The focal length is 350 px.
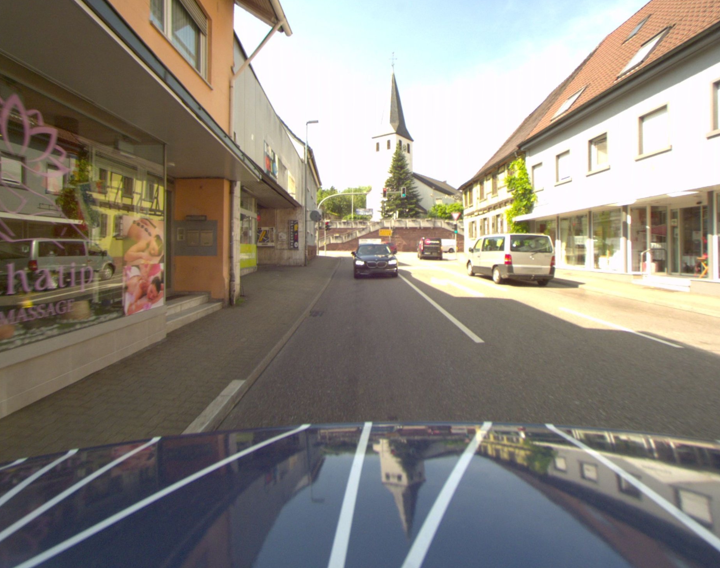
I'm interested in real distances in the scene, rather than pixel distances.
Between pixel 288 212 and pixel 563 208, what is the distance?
13.7 m

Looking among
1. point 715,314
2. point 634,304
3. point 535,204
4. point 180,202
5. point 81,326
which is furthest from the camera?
point 535,204

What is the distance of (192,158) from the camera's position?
23.5ft

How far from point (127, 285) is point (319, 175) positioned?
23569 mm

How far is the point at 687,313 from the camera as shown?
26.8ft

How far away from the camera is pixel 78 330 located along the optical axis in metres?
4.11

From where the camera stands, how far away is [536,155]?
56.9 ft

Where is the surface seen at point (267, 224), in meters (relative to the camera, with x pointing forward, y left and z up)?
(18.93, 4.95, 3.26)

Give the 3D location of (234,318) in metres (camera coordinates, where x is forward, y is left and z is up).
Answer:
(7.31, 2.53, -0.67)

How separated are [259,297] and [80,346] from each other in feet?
20.4

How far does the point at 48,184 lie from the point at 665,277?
16546 millimetres

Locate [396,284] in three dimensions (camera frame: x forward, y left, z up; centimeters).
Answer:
(1377, -141, 1)

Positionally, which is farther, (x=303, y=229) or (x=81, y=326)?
(x=303, y=229)

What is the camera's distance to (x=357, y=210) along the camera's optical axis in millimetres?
75136

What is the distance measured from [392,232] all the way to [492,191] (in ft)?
106

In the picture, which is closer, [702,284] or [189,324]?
[189,324]

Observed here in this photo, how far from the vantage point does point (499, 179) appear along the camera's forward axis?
72.3 ft

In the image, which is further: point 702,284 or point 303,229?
point 303,229

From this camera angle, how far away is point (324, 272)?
1775cm

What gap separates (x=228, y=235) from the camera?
25.2 ft

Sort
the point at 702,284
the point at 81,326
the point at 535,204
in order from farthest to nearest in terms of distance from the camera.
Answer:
the point at 535,204 > the point at 702,284 > the point at 81,326

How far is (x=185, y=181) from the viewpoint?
6.75m

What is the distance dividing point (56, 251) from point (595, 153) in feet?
54.6
